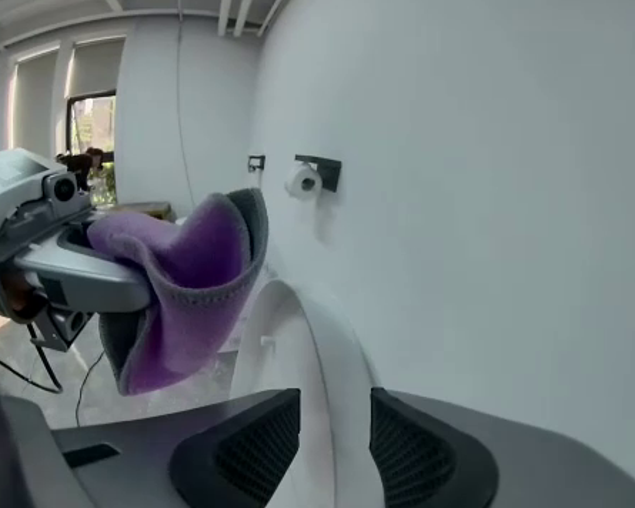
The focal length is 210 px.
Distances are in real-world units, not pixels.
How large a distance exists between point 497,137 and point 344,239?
17.55 inches

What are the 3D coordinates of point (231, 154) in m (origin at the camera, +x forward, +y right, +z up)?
(2.416, -1.009, 1.186)

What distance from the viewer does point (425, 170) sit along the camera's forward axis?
373 mm

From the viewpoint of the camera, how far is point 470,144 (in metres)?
0.29

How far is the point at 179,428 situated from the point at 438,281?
1.307 ft

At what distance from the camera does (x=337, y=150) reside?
0.66 meters

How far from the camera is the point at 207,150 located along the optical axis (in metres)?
2.29

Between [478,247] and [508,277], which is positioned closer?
[508,277]

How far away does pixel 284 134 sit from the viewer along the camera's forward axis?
1.15 m

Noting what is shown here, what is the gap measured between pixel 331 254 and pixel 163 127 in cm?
258.5

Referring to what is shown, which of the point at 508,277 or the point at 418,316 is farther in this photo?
the point at 418,316

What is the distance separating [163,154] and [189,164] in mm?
313

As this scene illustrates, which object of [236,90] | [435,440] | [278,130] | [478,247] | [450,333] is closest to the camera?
[435,440]

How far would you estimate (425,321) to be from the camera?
14.54 inches

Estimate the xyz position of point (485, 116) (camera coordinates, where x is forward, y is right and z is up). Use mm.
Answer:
(260, 256, 226)

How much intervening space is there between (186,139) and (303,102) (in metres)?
1.97

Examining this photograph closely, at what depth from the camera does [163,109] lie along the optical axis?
1.91 metres

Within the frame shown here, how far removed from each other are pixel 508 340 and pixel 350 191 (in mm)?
510

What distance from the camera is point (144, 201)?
2164mm

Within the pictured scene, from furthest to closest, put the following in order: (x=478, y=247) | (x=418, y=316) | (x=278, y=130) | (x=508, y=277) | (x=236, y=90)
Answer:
(x=236, y=90) > (x=278, y=130) > (x=418, y=316) > (x=478, y=247) > (x=508, y=277)

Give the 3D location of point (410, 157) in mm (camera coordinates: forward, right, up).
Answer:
(406, 185, 200)

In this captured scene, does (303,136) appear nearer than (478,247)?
No

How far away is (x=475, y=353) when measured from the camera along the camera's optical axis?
0.27 m
